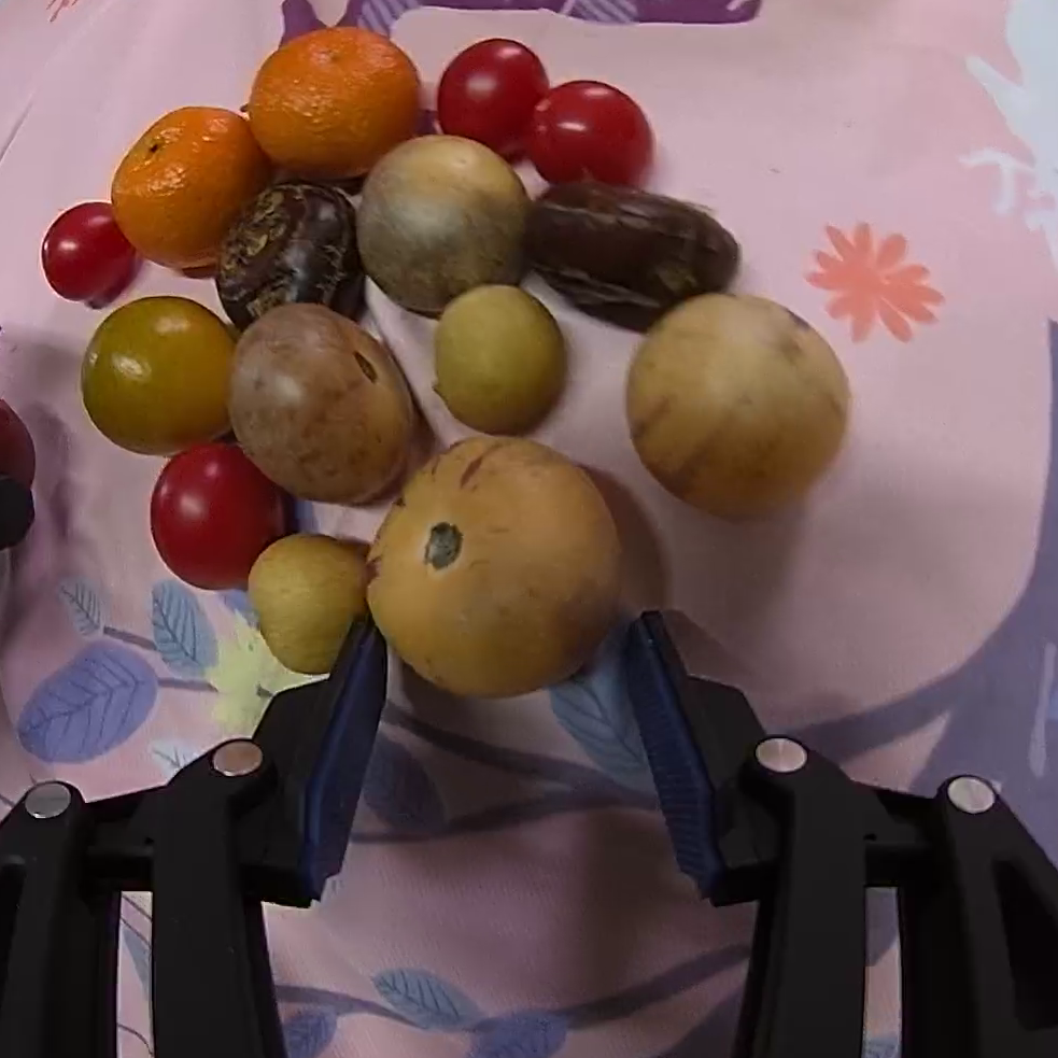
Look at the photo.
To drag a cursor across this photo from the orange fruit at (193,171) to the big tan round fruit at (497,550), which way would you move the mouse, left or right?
right
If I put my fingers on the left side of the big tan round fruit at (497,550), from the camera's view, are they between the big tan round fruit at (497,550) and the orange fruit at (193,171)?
yes
